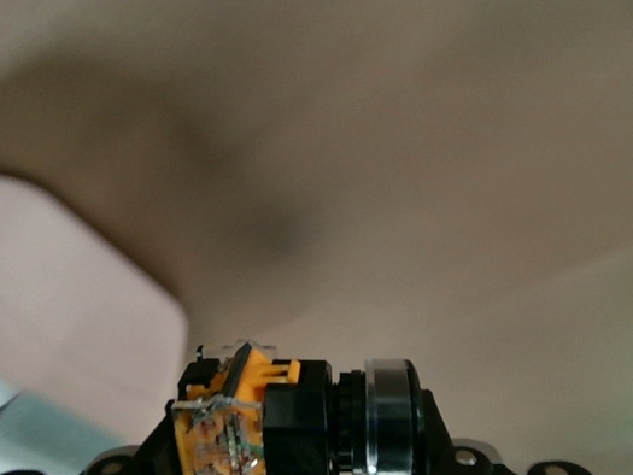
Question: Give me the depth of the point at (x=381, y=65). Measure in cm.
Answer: It's 24.8cm away.

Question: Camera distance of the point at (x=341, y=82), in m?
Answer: The point at (x=341, y=82) sits about 0.254m away.

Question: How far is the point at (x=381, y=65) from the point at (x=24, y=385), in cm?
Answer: They're about 23.8cm apart.

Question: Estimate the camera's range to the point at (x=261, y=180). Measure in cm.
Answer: Estimated at 29.7cm.

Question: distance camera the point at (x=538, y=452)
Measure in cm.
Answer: Around 56.5cm.

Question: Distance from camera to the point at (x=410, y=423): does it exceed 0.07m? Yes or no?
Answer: Yes.

